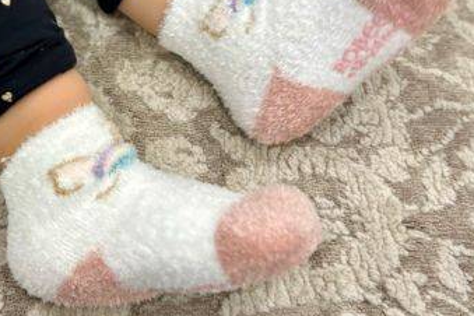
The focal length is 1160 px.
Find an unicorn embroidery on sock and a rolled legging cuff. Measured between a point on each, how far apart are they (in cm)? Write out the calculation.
Unicorn embroidery on sock: pixel (92, 171), depth ≈ 48.5 cm
Rolled legging cuff: pixel (11, 85), depth ≈ 48.8 cm
Offset in the image plane ≈ 4.9 cm
Depth offset = 48.8 - 48.5 = 0.3 cm
Distance = sqrt(offset in the image plane^2 + depth offset^2) = sqrt(4.9^2 + 0.3^2) = 4.9 cm
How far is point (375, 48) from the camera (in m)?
0.502
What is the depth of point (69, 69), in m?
0.505
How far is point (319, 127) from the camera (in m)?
0.538
